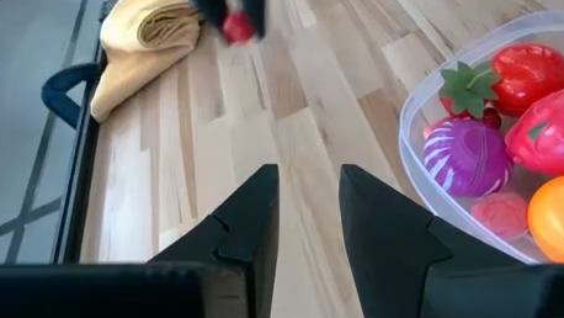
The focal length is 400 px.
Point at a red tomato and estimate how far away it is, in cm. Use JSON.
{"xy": [532, 68], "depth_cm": 25.6}
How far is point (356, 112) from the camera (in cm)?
35.8
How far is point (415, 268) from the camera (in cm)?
6.2
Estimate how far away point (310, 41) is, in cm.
44.7
